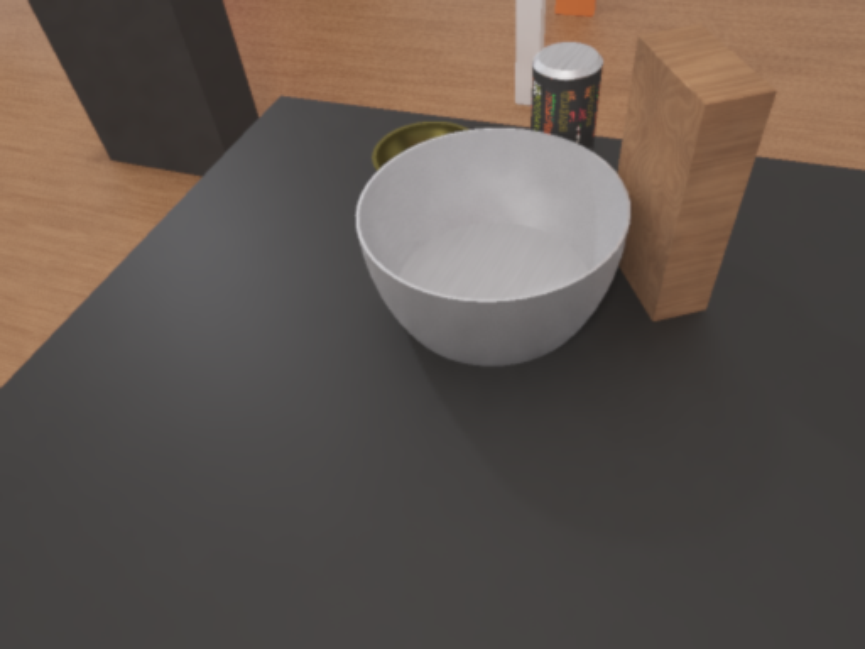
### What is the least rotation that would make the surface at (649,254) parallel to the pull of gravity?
0°

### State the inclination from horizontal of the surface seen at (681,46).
0°

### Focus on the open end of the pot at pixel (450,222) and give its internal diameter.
18.8 cm

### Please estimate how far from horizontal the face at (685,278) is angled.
90°

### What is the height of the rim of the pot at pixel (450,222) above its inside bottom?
8.2 cm

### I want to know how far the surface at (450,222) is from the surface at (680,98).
23.1 cm

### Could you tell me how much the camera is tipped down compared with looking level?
48°

